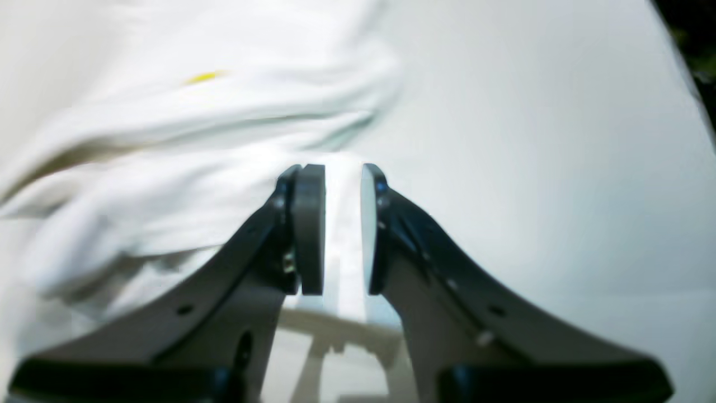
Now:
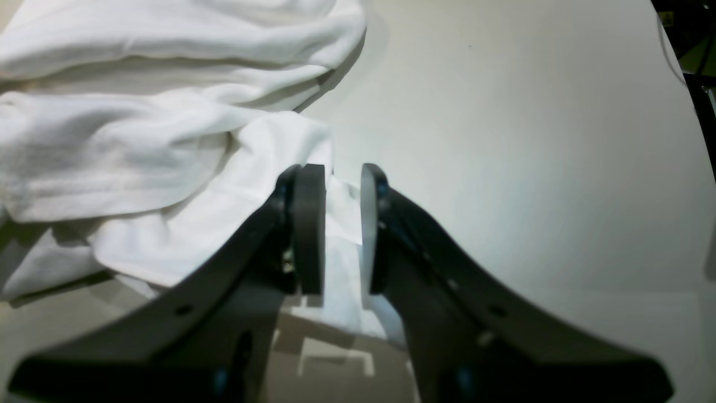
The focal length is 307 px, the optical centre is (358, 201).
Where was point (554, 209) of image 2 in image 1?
[582, 220]
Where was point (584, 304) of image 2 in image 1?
[621, 309]
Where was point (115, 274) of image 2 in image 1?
hidden
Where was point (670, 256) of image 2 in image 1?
[704, 259]
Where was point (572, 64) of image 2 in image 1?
[588, 84]
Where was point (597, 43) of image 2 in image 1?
[610, 63]
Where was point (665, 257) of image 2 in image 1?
[699, 260]
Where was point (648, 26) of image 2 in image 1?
[659, 43]
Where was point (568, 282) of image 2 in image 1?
[603, 289]
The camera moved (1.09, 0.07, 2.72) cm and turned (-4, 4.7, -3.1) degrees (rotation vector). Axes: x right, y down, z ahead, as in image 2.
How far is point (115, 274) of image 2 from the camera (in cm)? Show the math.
In image 1: hidden, so can't triangulate
Estimated depth ~ 17.5 cm
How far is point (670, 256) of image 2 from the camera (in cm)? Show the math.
In image 1: (704, 259)
Lens distortion: too large to triangulate
Estimated depth ~ 20.5 cm
